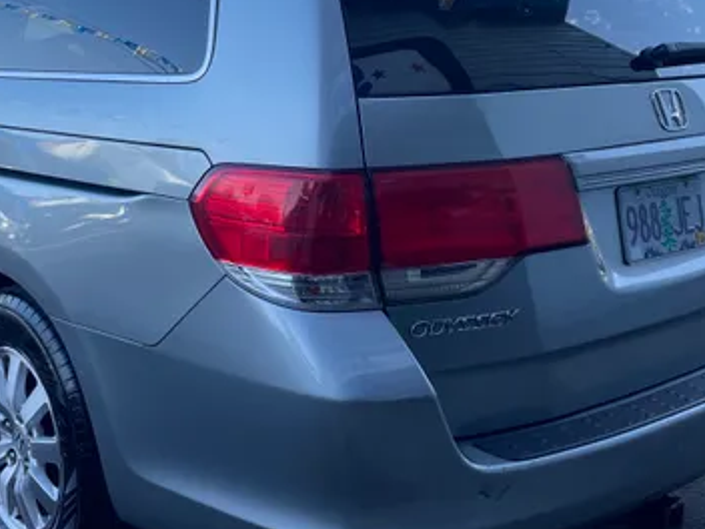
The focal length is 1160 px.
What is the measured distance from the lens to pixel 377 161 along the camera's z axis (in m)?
2.21

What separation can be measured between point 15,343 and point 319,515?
3.48ft

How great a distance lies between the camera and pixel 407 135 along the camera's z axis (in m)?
2.25

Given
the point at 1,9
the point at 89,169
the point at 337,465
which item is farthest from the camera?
the point at 1,9

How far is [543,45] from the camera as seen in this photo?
8.48ft

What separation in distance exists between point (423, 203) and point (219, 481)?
2.31 ft

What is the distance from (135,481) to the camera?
256cm

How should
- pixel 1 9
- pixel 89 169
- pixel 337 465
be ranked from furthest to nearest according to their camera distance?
pixel 1 9 → pixel 89 169 → pixel 337 465

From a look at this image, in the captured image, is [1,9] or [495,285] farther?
[1,9]

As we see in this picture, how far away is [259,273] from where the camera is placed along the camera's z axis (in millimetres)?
2234

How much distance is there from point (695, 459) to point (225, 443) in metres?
1.11

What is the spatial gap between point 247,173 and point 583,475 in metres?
0.93

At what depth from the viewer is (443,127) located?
2286mm

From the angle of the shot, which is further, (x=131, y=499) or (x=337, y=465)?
(x=131, y=499)

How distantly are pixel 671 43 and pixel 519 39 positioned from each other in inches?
20.9

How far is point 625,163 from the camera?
2.54 m

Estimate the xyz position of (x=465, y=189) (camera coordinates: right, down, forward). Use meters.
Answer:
(0.22, -0.15, 2.29)

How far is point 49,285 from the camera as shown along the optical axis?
2659 mm

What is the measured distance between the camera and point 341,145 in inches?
86.1

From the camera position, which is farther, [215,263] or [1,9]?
[1,9]

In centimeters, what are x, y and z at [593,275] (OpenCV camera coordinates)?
(51, 2, 249)

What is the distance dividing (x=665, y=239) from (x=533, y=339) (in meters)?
0.47

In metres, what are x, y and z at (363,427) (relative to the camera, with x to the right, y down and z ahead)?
(0.02, 0.30, 2.16)
